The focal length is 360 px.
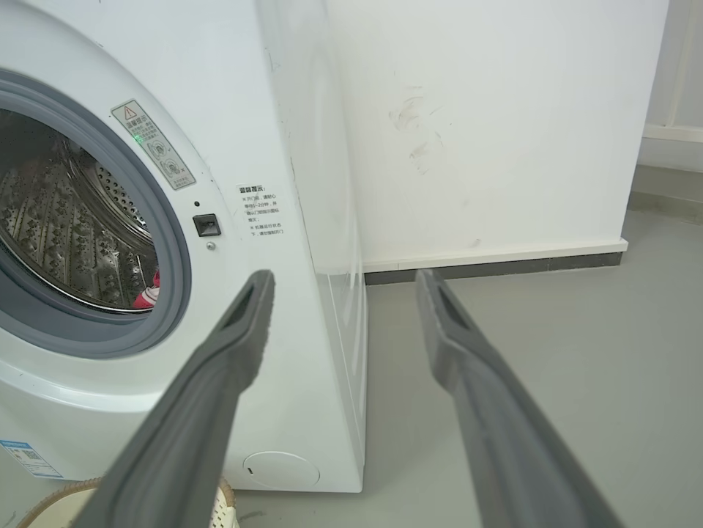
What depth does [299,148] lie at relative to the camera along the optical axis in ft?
1.04

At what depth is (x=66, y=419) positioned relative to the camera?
49.7cm

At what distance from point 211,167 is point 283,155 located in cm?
6.1

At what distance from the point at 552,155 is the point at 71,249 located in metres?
1.06

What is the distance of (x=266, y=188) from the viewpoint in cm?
30.0

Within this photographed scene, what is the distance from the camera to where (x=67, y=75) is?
0.28 metres

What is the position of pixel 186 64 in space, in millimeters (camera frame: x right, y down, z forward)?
(-120, -146, 253)

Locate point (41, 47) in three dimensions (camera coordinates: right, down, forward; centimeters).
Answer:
(-24.7, -17.3, 26.5)

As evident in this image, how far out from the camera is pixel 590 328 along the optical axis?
2.653 feet

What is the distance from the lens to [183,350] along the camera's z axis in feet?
1.43

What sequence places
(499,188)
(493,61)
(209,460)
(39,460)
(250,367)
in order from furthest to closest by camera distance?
(499,188) > (493,61) > (39,460) > (250,367) > (209,460)

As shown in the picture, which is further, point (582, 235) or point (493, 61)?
point (582, 235)

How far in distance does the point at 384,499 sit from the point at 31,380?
1.799 ft

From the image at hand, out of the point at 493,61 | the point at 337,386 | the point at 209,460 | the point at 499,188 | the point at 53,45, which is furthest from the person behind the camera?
the point at 499,188

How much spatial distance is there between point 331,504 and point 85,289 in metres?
0.58

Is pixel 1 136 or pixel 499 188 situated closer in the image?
pixel 1 136

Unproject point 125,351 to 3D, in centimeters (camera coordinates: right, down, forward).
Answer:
(-28.5, 11.0, 44.0)

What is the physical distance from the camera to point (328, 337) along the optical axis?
0.39 m

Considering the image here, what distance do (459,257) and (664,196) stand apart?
2.435 ft

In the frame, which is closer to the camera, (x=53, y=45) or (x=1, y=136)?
(x=53, y=45)

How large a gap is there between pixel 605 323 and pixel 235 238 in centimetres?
84.0

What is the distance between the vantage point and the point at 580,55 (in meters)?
0.76

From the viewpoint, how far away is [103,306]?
52.8 centimetres
